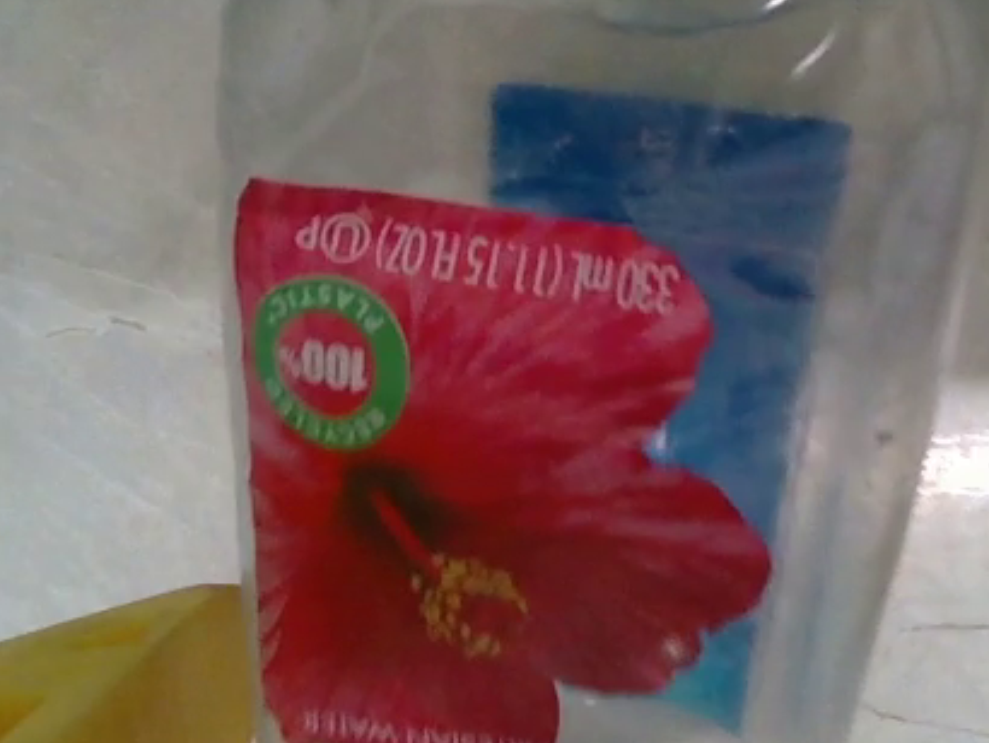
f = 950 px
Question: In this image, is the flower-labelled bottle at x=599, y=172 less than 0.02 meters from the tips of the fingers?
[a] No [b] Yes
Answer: a

